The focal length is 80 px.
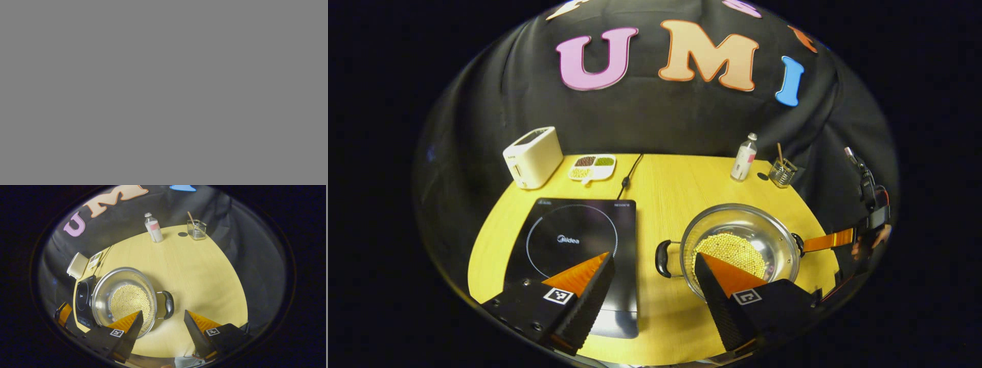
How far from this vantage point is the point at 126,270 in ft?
0.865

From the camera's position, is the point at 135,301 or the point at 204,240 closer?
the point at 135,301

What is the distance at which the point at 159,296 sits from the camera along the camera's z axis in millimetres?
273

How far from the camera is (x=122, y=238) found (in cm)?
49.6

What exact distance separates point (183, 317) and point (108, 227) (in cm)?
71.0

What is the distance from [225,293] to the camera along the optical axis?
8.85 inches

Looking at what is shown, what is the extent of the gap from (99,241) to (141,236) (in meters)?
0.366

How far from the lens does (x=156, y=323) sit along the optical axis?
9.16 inches

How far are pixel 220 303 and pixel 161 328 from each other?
0.716ft

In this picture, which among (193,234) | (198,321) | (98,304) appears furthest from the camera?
(193,234)

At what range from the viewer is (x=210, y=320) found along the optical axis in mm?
89

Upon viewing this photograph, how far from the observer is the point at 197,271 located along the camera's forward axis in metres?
0.286

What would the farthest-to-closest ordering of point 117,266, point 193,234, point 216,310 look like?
1. point 117,266
2. point 193,234
3. point 216,310

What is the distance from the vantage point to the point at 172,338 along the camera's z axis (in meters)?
0.198

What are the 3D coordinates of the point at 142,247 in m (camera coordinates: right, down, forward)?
(-0.116, -0.195, 0.412)

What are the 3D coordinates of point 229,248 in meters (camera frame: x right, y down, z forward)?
(0.653, -0.335, 0.558)

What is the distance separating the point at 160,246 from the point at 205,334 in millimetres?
422

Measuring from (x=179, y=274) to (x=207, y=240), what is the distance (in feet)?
0.932

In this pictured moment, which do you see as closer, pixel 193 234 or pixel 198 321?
pixel 198 321

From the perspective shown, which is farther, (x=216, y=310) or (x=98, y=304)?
(x=98, y=304)

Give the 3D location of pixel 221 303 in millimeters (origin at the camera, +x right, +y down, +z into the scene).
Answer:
(198, 94, 216)

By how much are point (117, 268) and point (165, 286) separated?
0.195 m

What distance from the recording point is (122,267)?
268mm
